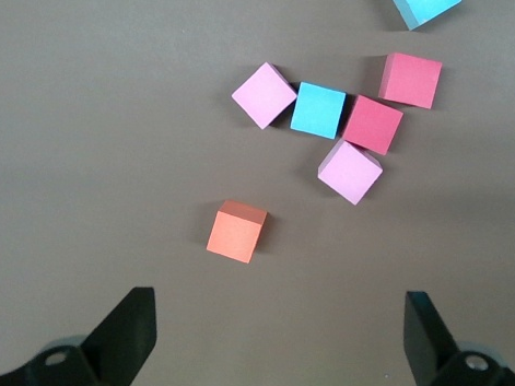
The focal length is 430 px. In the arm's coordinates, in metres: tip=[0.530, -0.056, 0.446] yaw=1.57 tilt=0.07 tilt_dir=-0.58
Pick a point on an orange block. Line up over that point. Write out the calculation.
Orange block: at (240, 222)
Spot straight below the gripper: (311, 151)
Offset right in the image ≈ -0.097 m
Offset up in the image ≈ -0.087 m
Image right, in the arm's axes = (cos(yaw), sin(yaw)) = (cos(1.57), sin(1.57)) = (0.001, 1.000)
Image up, in the arm's axes = (-sin(yaw), cos(yaw)) = (-1.000, 0.001)
Move = offset right * image right + offset up * image up = -0.097 * (0.001, 1.000) + (-0.087) * (-1.000, 0.001) = (0.087, -0.097) m
Goal = tip + move = (0.530, -0.056) + (0.087, -0.097) = (0.617, -0.153) m
Distance to move = sqrt(0.087^2 + (-0.097)^2) = 0.130 m
Already lined up (within 0.02 m)? 0.130 >= 0.02, so no
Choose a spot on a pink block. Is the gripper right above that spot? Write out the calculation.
Pink block: at (266, 93)
Spot straight below the gripper: (311, 151)
Offset right in the image ≈ -0.055 m
Offset up in the image ≈ 0.084 m
Image right, in the arm's axes = (cos(yaw), sin(yaw)) = (cos(1.57), sin(1.57)) = (0.001, 1.000)
Image up, in the arm's axes = (-sin(yaw), cos(yaw)) = (-1.000, 0.001)
Move = offset right * image right + offset up * image up = -0.055 * (0.001, 1.000) + 0.084 * (-1.000, 0.001) = (-0.084, -0.055) m
Goal = tip + move = (0.530, -0.056) + (-0.084, -0.055) = (0.446, -0.111) m
Distance to move = sqrt((-0.084)^2 + (-0.055)^2) = 0.100 m
Lined up (within 0.02 m)? 0.100 >= 0.02, so no
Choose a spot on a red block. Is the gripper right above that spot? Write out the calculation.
Red block: at (373, 124)
Spot straight below the gripper: (311, 151)
Offset right in the image ≈ 0.081 m
Offset up in the image ≈ 0.044 m
Image right, in the arm's axes = (cos(yaw), sin(yaw)) = (cos(1.57), sin(1.57)) = (0.001, 1.000)
Image up, in the arm's axes = (-sin(yaw), cos(yaw)) = (-1.000, 0.001)
Move = offset right * image right + offset up * image up = 0.081 * (0.001, 1.000) + 0.044 * (-1.000, 0.001) = (-0.044, 0.081) m
Goal = tip + move = (0.530, -0.056) + (-0.044, 0.081) = (0.486, 0.025) m
Distance to move = sqrt((-0.044)^2 + 0.081^2) = 0.092 m
Lined up (within 0.02 m)? 0.092 >= 0.02, so no
